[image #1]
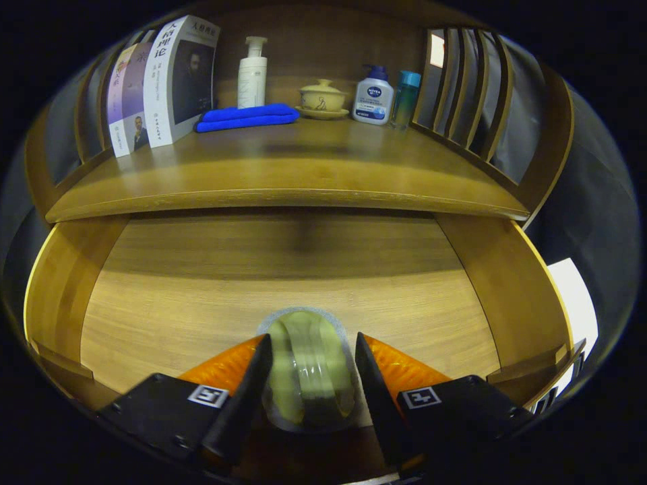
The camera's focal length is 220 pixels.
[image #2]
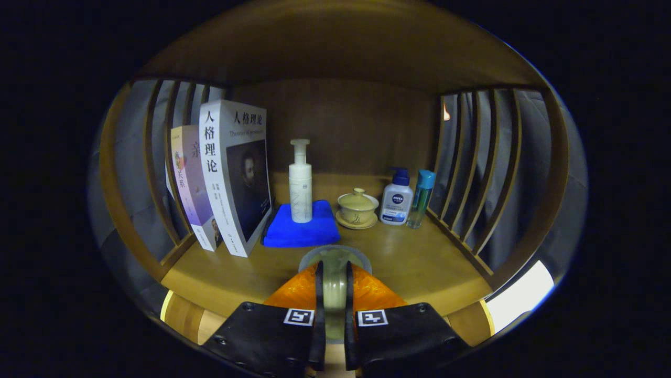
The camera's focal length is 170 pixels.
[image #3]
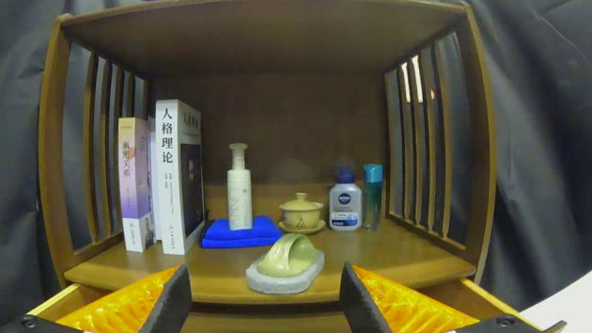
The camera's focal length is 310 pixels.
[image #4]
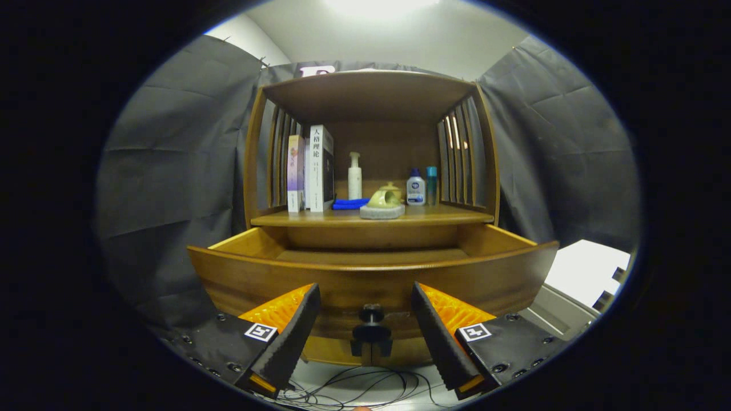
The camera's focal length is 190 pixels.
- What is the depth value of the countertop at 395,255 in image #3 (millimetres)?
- It's 426 mm away.
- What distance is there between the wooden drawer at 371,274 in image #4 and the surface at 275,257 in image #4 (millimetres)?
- Around 355 mm, point to point.
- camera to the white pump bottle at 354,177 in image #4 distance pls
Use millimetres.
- That's 582 mm.
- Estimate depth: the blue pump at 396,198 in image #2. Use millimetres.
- The blue pump at 396,198 in image #2 sits about 327 mm away.
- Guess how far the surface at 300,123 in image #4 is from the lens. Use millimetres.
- About 592 mm from the camera.
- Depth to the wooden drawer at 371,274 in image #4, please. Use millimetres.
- Maybe 161 mm.
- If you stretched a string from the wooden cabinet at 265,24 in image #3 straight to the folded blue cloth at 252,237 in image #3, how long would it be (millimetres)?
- My estimate is 375 mm.
